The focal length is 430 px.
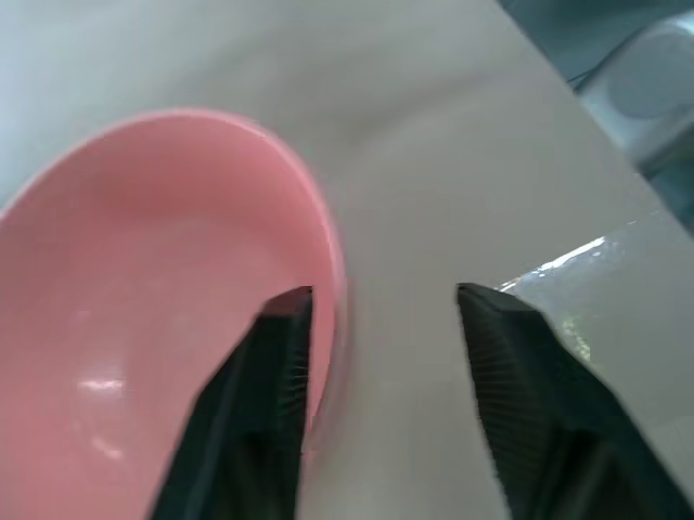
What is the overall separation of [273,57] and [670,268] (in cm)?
18.1

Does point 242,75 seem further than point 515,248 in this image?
Yes

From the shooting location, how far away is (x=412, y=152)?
0.544ft

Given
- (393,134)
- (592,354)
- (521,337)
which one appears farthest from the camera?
(393,134)

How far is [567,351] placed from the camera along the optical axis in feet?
0.23

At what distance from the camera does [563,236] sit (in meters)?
0.14

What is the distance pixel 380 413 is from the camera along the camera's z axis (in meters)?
0.09

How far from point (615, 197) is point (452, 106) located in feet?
0.23

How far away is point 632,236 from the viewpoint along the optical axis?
138 millimetres

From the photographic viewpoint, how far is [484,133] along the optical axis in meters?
0.16

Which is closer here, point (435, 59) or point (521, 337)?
point (521, 337)

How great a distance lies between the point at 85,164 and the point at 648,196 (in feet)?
0.62

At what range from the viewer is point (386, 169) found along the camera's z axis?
0.17 metres

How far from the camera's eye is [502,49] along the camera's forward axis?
0.17 m

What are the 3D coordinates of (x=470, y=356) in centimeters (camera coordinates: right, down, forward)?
(2.6, 2.0, 9.2)

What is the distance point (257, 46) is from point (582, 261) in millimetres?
173

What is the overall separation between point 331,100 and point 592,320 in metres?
0.13

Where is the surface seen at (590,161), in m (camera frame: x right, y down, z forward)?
(0.086, -0.035, 0.150)

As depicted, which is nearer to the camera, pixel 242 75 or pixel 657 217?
pixel 657 217

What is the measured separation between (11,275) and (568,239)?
0.19 meters

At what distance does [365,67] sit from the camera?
18.6cm

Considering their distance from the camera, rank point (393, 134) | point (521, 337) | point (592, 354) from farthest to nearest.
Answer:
point (393, 134)
point (592, 354)
point (521, 337)

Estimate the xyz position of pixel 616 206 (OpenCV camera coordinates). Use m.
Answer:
(0.091, -0.019, 0.143)
